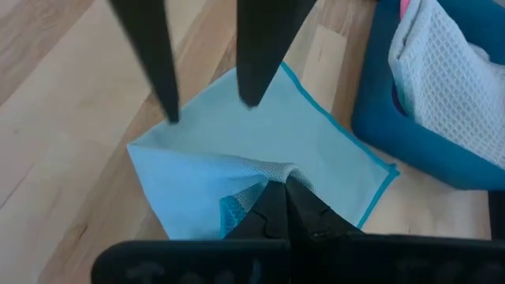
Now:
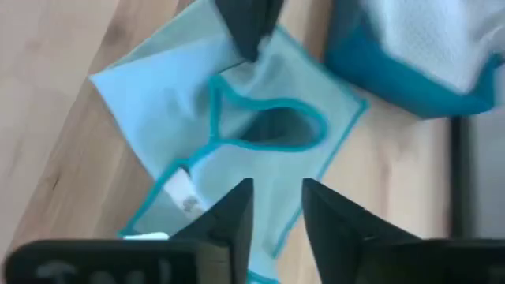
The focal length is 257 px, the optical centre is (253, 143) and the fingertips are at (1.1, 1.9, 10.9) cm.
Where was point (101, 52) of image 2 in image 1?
[140, 114]
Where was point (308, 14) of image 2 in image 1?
[337, 84]
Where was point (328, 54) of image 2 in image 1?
[356, 123]
